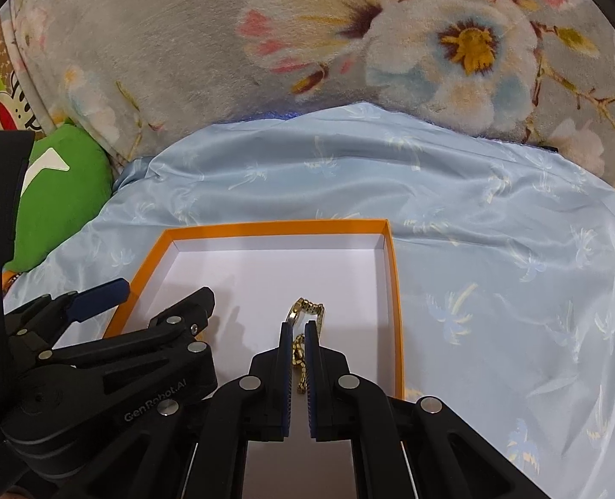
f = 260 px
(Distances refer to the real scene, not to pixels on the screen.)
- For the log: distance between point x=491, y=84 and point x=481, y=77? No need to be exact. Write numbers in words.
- Two centimetres
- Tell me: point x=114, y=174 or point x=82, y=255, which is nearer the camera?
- Point x=82, y=255
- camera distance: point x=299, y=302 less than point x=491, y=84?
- Yes
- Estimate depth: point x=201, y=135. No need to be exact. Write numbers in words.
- Thirty-two centimetres
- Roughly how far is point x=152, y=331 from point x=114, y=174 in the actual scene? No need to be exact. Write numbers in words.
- Fifty-one centimetres
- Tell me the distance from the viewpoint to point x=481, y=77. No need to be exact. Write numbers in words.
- Twenty centimetres
